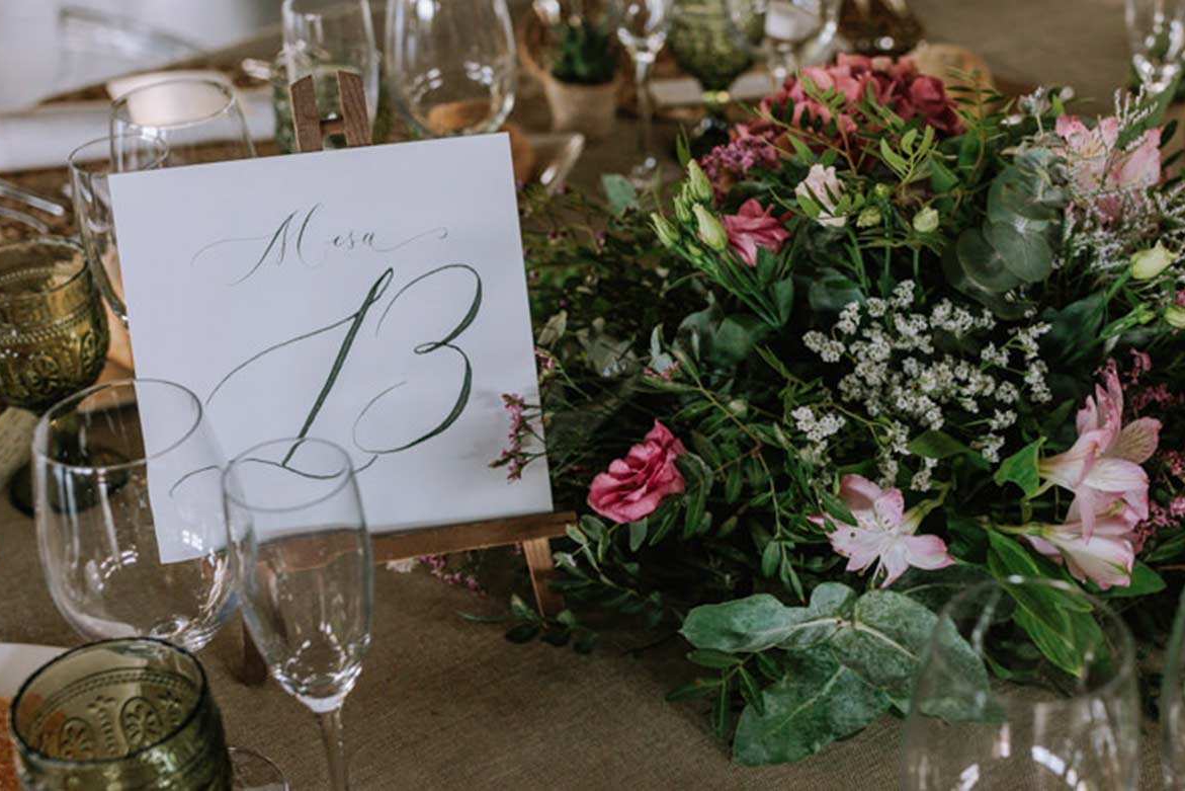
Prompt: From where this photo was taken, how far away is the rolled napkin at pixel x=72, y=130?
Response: I'd say 55.1 in.

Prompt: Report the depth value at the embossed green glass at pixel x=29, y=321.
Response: Close to 43.7 in.

